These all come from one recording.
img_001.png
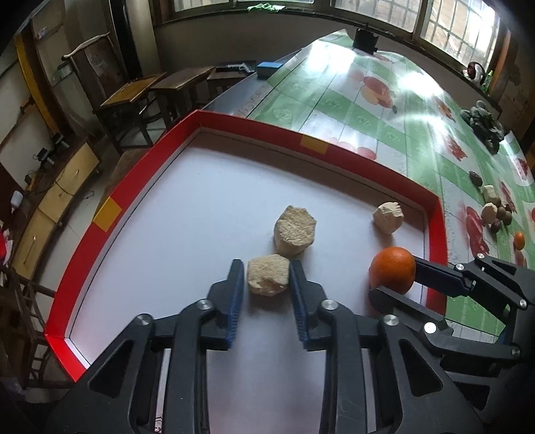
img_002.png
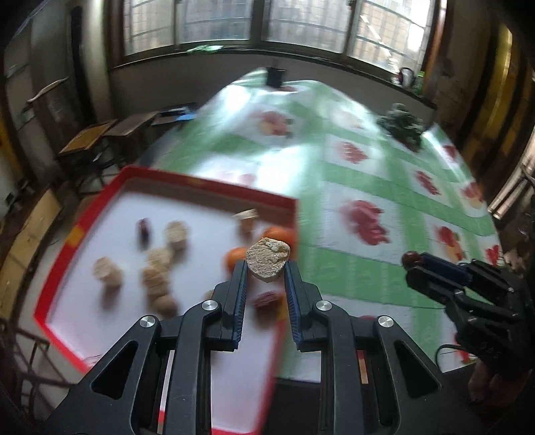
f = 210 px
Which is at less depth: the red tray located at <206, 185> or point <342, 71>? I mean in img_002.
The red tray located at <206, 185>
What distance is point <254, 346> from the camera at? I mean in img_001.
108 millimeters
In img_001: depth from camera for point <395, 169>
203 millimeters
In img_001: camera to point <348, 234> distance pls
150 millimeters
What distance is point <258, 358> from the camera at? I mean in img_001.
104 millimeters
